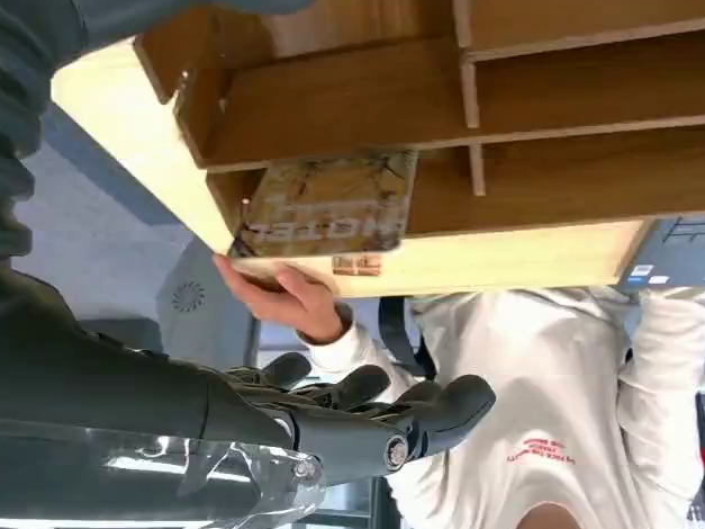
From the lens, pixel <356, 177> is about 16.1 cm away.
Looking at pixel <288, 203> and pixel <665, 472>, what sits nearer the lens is pixel <288, 203>.
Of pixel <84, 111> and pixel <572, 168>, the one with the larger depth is pixel <84, 111>.
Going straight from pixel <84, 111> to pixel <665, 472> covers 93.2 cm.
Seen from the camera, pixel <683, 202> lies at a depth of 15.5 cm.
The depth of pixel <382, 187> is 15.3 cm.
